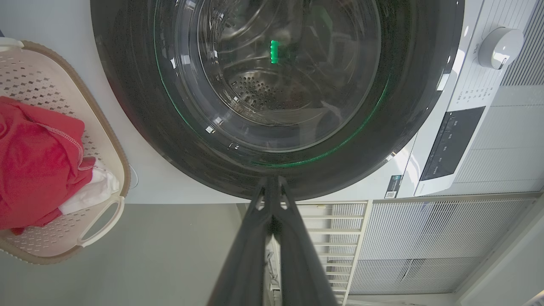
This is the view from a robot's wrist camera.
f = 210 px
[INFO] camera depth of the basket at <64, 97>: 34.1 cm.
[INFO] 3D dist the basket at <64, 97> to point <397, 33>: 53.4 cm.
[INFO] point <122, 225> z-depth: 57.2 cm.
